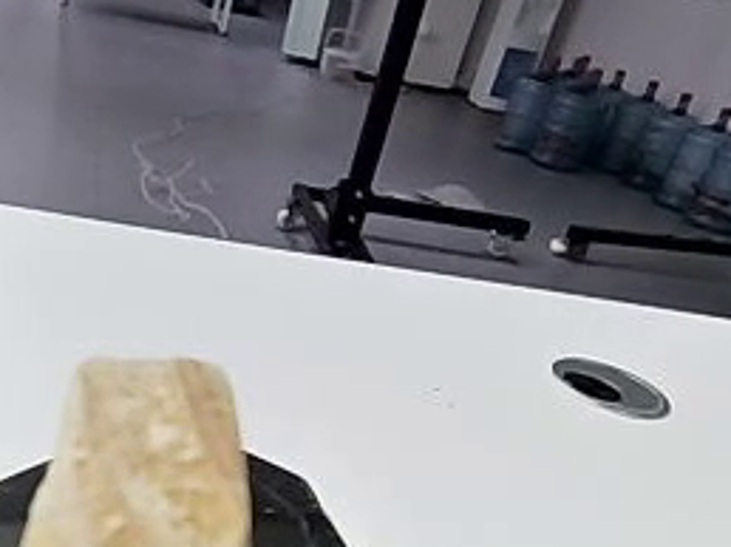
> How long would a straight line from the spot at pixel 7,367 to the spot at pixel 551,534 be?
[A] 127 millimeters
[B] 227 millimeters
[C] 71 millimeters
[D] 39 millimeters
[B]
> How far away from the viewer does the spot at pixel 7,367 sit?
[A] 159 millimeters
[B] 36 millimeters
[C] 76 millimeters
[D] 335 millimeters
[D]
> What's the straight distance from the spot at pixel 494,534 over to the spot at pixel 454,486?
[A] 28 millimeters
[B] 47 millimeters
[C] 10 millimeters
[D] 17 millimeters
[A]
